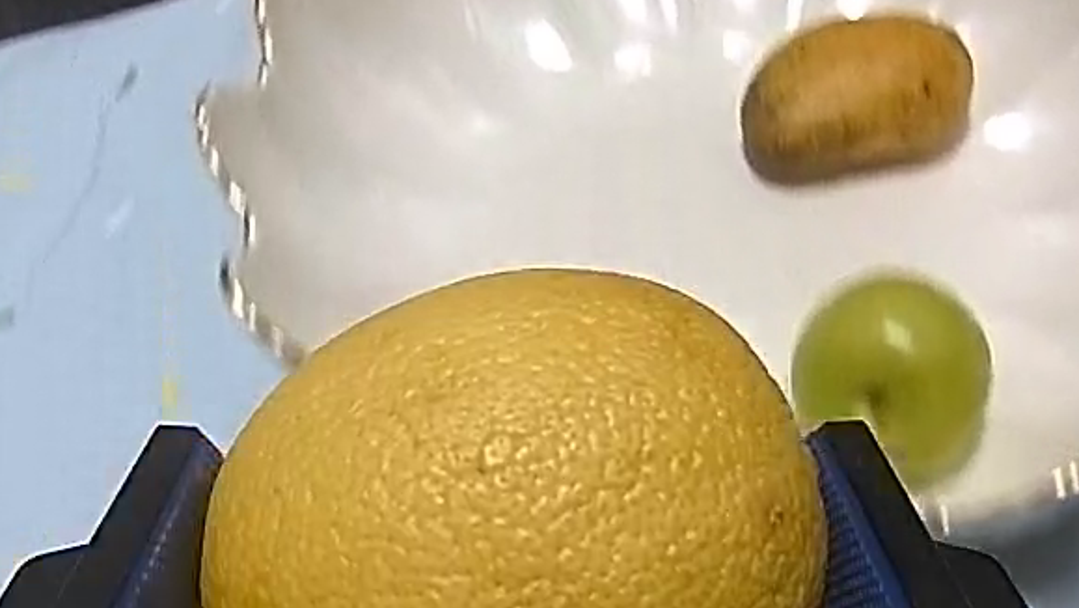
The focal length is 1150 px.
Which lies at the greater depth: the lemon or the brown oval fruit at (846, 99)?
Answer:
The brown oval fruit
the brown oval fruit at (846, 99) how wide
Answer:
46mm
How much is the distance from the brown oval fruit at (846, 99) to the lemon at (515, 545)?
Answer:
262mm
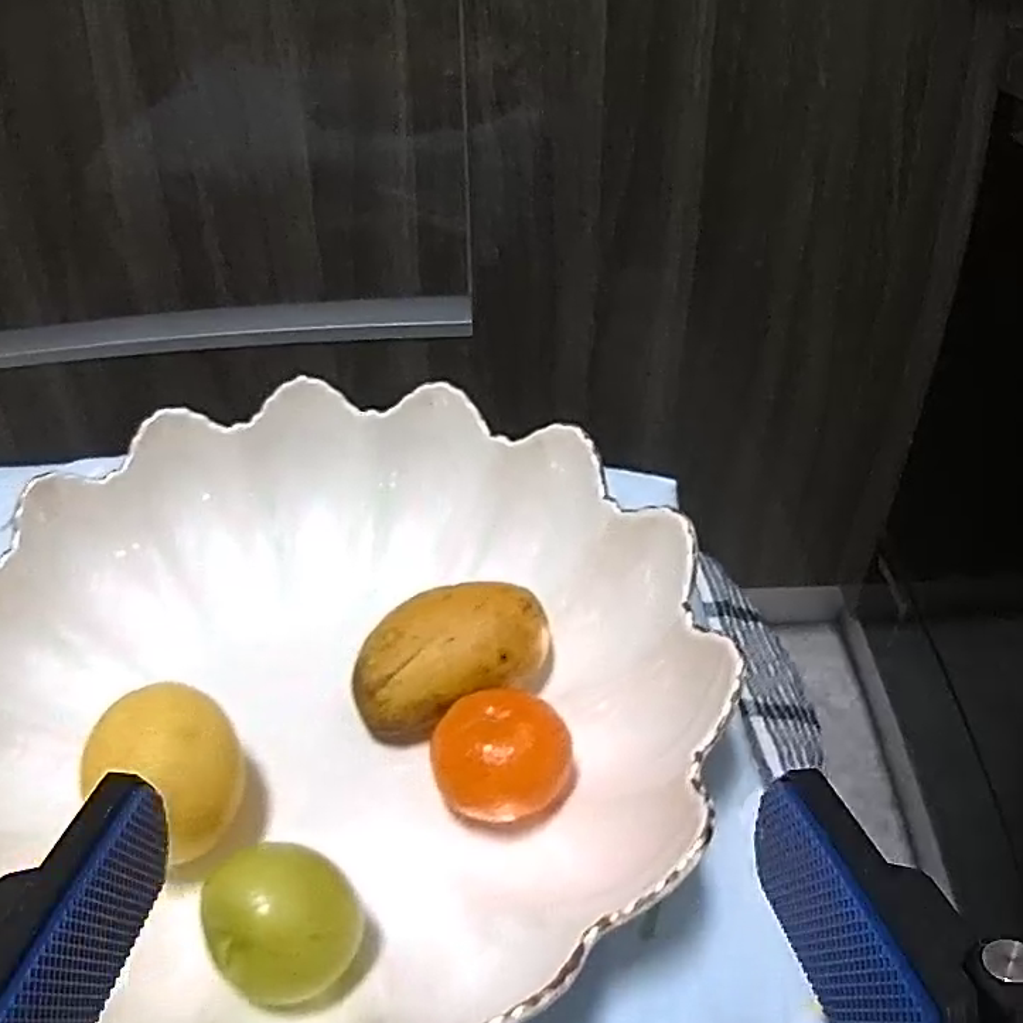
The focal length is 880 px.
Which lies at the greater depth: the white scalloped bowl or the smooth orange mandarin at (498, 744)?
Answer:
The white scalloped bowl
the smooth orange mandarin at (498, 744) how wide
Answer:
45mm
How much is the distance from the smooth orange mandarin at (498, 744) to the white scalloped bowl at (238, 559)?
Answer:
159mm
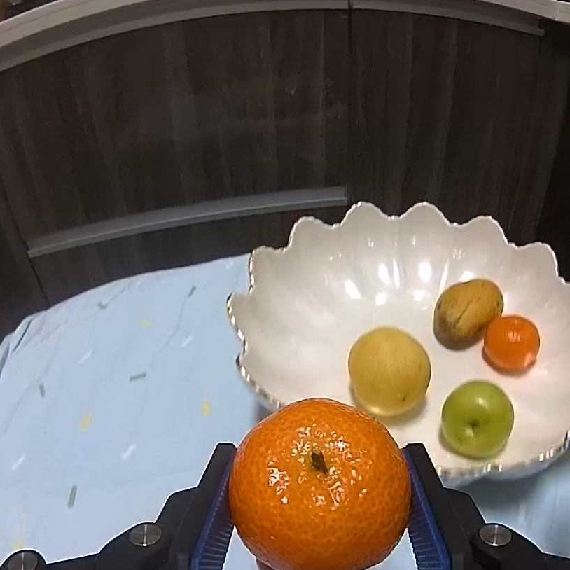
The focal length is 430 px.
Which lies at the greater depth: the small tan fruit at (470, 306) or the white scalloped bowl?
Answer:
The white scalloped bowl
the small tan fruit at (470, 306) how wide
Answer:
45mm
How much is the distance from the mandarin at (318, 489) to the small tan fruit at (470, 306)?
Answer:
280mm
